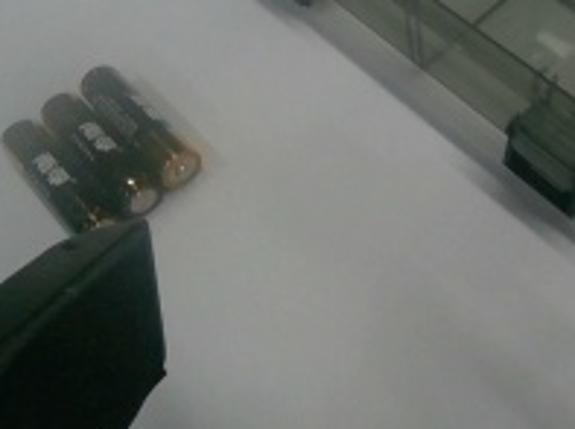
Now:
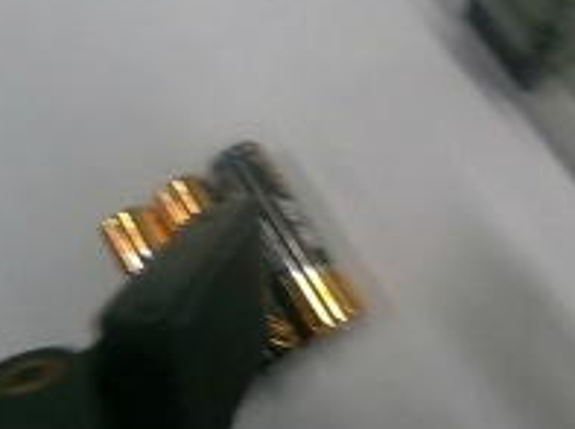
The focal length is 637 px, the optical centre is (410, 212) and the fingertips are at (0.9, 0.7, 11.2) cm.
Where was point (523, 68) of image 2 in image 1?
out of view
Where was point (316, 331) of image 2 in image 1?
[162, 173]
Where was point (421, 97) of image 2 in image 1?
[234, 27]
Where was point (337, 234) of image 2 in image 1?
[175, 115]
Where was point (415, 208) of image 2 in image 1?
[235, 94]
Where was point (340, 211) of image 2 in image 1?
[179, 104]
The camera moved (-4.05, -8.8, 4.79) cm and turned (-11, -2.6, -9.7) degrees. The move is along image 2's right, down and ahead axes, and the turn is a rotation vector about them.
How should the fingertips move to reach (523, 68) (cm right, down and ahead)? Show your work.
Match in image 1: out of view, so can't triangulate
Depth by eye: about 14.9 cm
Right of the camera = (x - centre x) * depth / focal length = (523 - 410) * 14.9 / 637 = 2.6 cm
Down from the camera = (y - centre y) * depth / focal length = (68 - 212) * 14.9 / 637 = -3.4 cm
Offset = (right, down, depth) - fingertips = (2.6, -3.4, 14.9) - (0.9, 0.7, 11.2) = (1.7, -4.1, 3.7) cm
Between the fingers? no
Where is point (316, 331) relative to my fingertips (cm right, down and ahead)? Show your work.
Match in image 1: (162, 173)
Lens distortion: small
Corrected for the turn = (162, 173) rotated by (11, 2.6, 9.7) degrees = (207, 9)
Disparity in y = 9 - 331 = -322 px
Pixels from centre = 9 - 212 = -203 px
Depth = (focal length * move down - pixels from centre * move ahead) / disparity = (637 * (-8.8) - (-203) * 4.79) / (-322) = (-5605.6 - (-972.37)) / (-322) = -4633.23 / (-322) = 14.4 cm
Right of the camera = (x - centre x) * depth / focal length = (316 - 410) * 14.4 / 637 = -2.1 cm
Down from the camera = (y - centre y) * depth / focal length = (331 - 212) * 14.4 / 637 = 2.7 cm
Offset = (right, down, depth) - fingertips = (-2.1, 2.7, 14.4) - (0.9, 0.7, 11.2) = (-3.0, 2.0, 3.2) cm
Between the fingers? no
